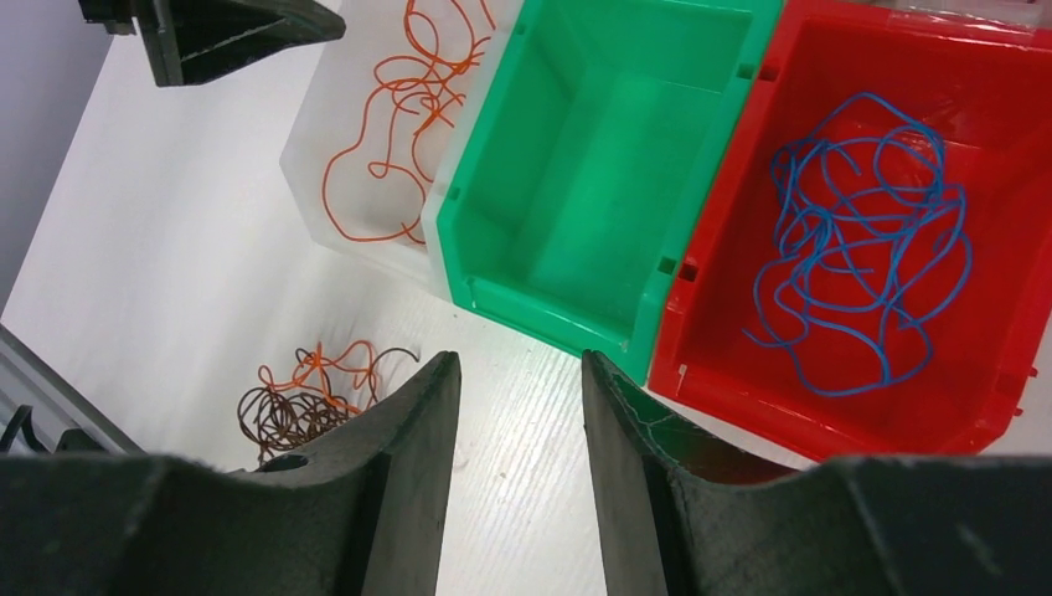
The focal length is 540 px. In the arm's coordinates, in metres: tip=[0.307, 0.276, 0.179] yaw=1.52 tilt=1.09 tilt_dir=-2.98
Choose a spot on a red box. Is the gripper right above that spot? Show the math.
Red box: at (962, 73)
Going straight down, the gripper lands at: (630, 375)
Offset right in the picture ≈ 0.145 m
Offset up in the picture ≈ 0.114 m
Picture right, in the arm's axes = (cos(yaw), sin(yaw)) = (cos(1.52), sin(1.52)) = (0.051, 0.999)
Picture up, in the arm's axes = (-sin(yaw), cos(yaw)) = (-0.999, 0.051)
Move = offset right × picture right + offset up × picture up = 0.145 × (0.051, 0.999) + 0.114 × (-0.999, 0.051) = (-0.106, 0.151) m
New position = tip + move = (0.307, 0.276) + (-0.106, 0.151) = (0.201, 0.427) m
Length of the move = √((-0.106)² + 0.151²) = 0.184 m
Lined up (within 0.02 m)? 0.184 ≥ 0.02, so no
